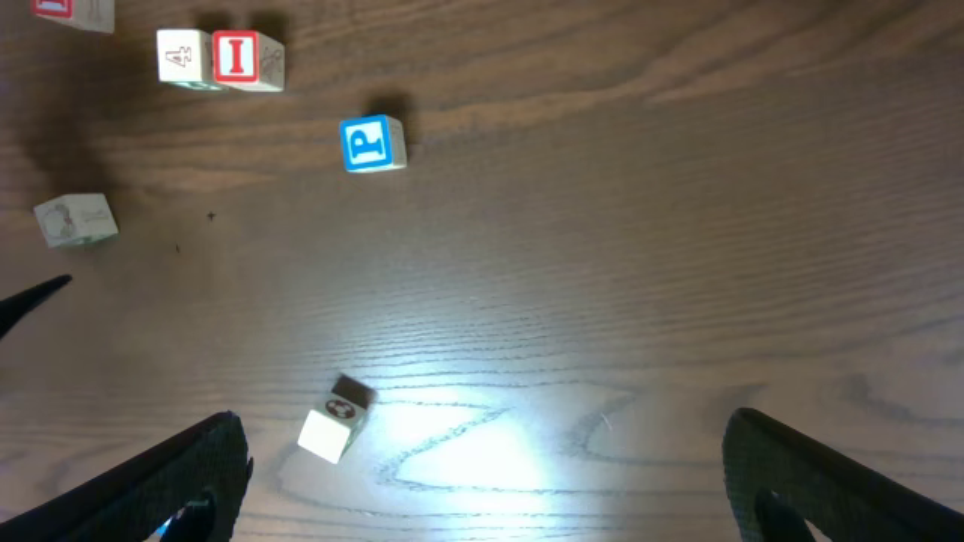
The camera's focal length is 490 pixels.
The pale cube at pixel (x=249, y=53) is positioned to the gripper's left.
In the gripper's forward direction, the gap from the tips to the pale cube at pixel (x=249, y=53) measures 0.245 meters.
